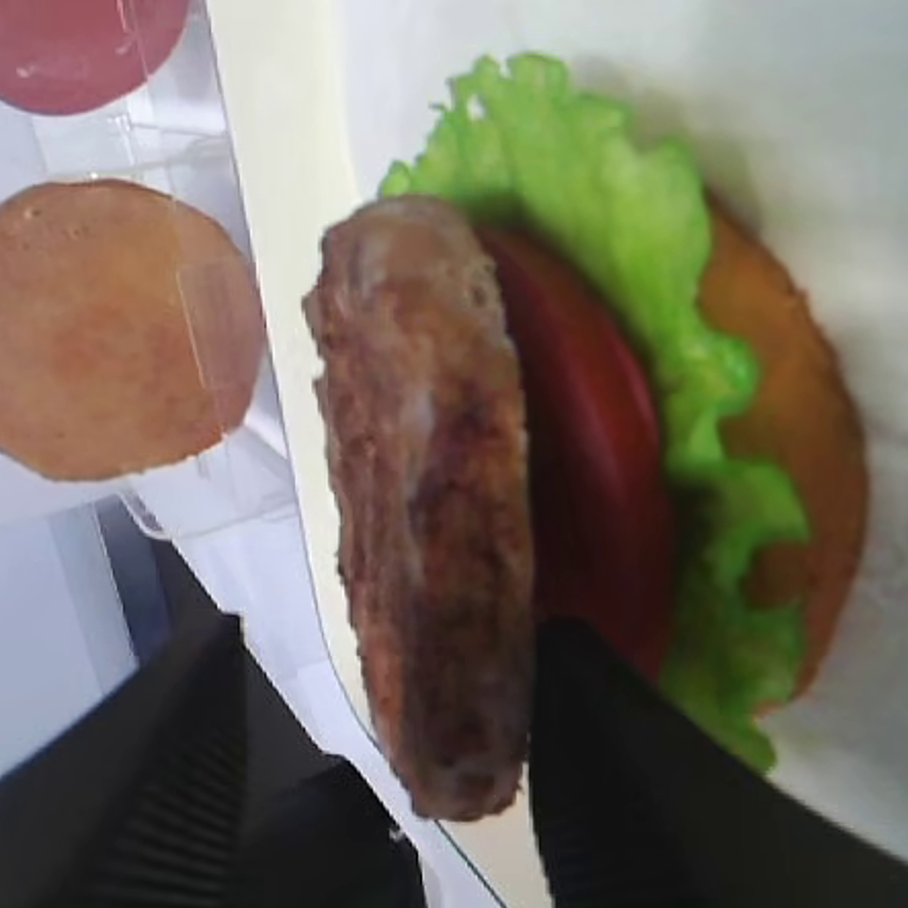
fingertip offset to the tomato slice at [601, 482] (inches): 1.0 right, 0.8 up, 0.4 forward
